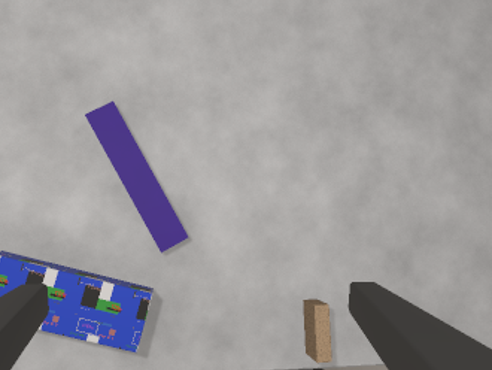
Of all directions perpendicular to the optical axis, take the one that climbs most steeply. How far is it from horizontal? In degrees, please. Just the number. 13
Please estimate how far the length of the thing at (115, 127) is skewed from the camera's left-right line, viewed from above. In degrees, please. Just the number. 60
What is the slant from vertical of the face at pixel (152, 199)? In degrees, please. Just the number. 90
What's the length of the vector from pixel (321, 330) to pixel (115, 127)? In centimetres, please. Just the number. 28.9
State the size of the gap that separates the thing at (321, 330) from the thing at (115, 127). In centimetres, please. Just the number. 14.1
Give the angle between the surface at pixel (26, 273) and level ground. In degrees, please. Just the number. 0
